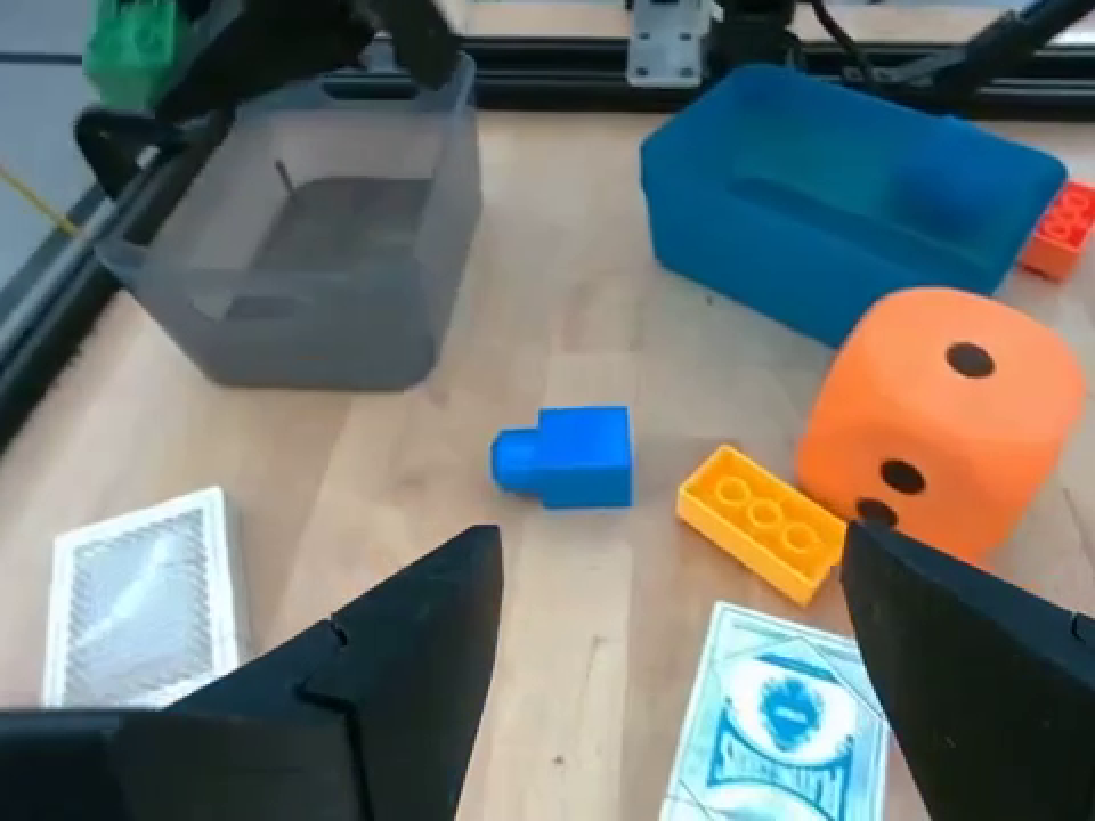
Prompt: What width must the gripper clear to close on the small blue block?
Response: 0.059 meters, roughly.

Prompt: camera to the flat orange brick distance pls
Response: Close to 0.298 meters.

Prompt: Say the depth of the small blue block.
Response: Approximately 0.302 meters.

